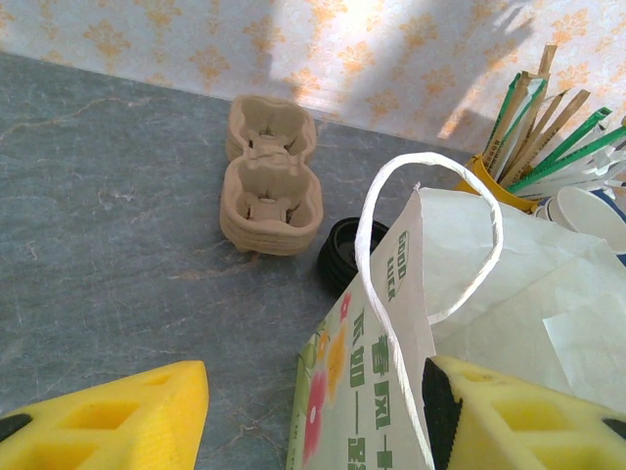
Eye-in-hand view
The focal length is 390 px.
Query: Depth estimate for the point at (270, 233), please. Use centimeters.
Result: 38.1
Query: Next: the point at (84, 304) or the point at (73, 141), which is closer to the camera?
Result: point at (84, 304)
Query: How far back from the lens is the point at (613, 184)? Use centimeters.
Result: 41.8
